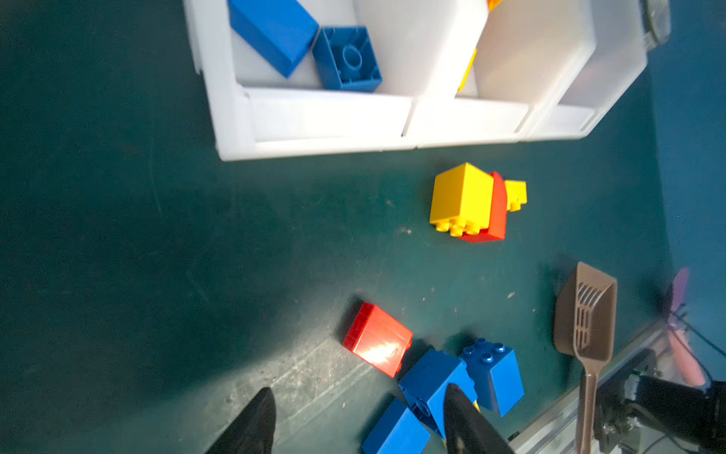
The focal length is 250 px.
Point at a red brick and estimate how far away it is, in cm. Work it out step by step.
Pixel: (376, 339)
Endpoints: (352, 322), (404, 354)
Size in the image = √((404 - 352)² + (354 - 322)²) = 61 px
Real size ≈ 4.0 cm
Depth = focal length · real size / size in the image = 250 · 4.0 / 61 = 16.4 cm
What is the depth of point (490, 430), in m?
0.070
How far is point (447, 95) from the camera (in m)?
0.147
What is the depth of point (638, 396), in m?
0.333
